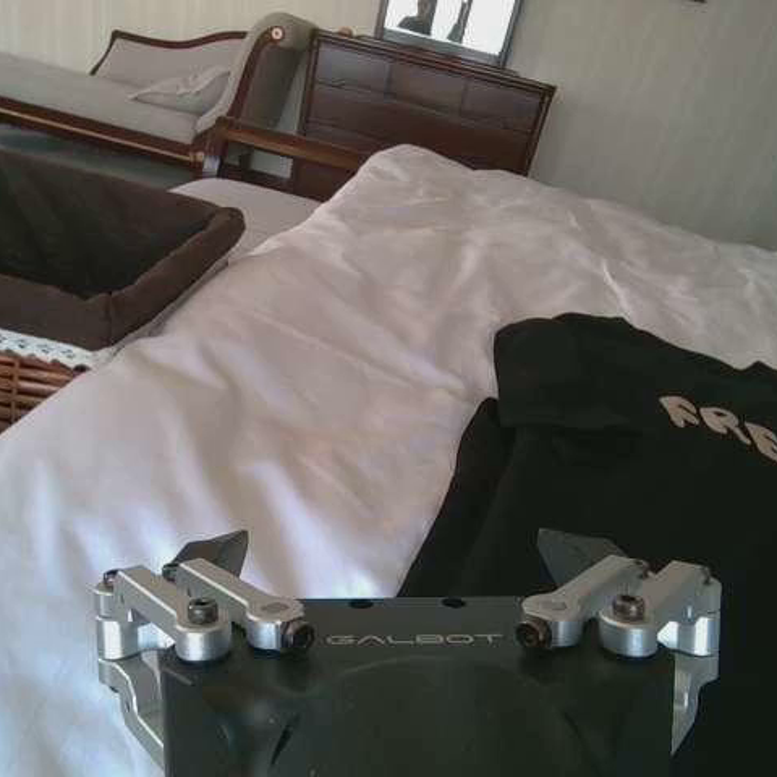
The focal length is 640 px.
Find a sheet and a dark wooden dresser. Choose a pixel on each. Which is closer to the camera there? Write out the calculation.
Sheet: at (298, 405), depth ≈ 40.8 cm
Dark wooden dresser: at (377, 96), depth ≈ 291.6 cm
Compare the depths: 40.8 < 291.6
Answer: sheet
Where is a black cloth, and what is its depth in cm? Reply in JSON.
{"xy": [614, 436], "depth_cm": 45.4}
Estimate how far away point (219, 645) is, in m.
0.122
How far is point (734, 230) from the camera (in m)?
3.357
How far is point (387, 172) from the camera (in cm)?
129.5
